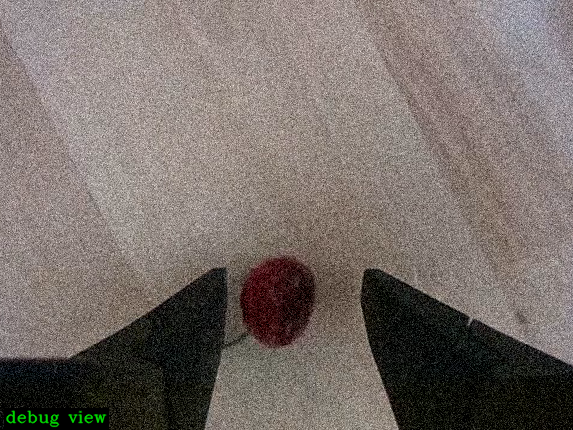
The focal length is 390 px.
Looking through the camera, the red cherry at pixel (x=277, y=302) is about 94 millimetres away.
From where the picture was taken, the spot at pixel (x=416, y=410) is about 78 millimetres away.
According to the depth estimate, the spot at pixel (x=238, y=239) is 112 millimetres from the camera.
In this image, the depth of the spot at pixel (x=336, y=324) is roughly 114 millimetres.
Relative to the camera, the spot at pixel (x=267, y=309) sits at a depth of 94 millimetres.
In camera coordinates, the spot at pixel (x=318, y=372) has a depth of 114 millimetres.
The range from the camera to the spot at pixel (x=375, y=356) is 97 millimetres.
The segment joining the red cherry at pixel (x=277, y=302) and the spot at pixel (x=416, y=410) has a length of 37 millimetres.
